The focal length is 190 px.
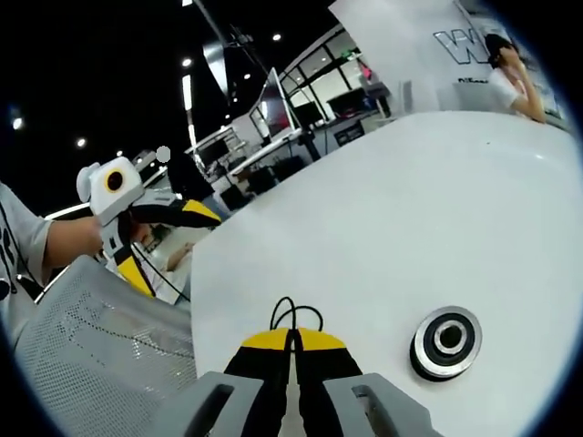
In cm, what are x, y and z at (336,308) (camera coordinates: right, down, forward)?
(3.4, 5.9, 13.9)

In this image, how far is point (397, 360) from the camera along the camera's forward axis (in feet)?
0.274

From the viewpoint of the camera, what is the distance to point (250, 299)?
0.195 m

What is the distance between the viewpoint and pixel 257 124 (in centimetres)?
425.3

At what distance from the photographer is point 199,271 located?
313mm

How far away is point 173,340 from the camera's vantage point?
0.167 meters

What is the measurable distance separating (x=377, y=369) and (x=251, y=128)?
5056 mm

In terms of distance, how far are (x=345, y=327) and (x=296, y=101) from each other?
180.38 inches

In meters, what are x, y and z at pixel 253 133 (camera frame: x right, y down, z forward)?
(-0.979, -2.458, 4.273)

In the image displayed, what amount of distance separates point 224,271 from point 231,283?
42 mm

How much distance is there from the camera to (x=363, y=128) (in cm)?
186.0

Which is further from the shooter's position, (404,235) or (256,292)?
(256,292)

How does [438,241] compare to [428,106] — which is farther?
[428,106]

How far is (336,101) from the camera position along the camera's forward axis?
2571mm

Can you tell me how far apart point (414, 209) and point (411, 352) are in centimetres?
15.8

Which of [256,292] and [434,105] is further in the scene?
[434,105]

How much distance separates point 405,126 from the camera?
550mm

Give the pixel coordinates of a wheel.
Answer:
(445, 340)
